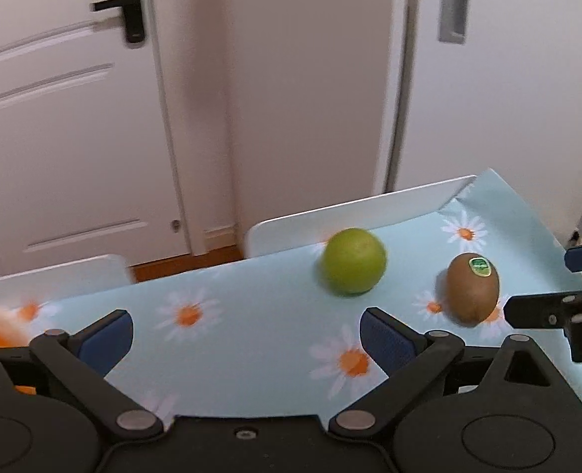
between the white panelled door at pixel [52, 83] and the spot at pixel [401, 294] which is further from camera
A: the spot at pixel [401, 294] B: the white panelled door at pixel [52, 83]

B

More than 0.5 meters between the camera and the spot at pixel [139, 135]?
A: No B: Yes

B

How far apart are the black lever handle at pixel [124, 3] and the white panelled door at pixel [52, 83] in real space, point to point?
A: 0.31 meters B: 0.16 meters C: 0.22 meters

A

